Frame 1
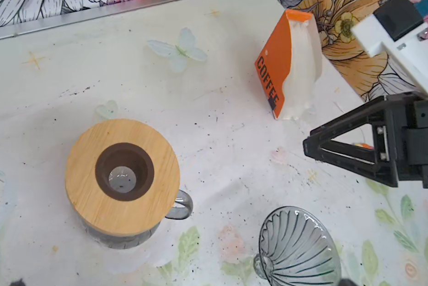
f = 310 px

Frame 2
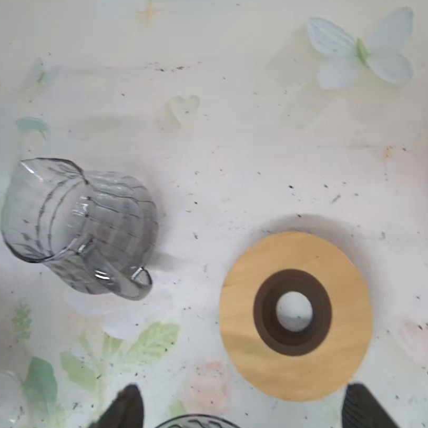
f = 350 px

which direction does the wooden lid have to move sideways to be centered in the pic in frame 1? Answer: right
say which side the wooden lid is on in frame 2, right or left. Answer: right
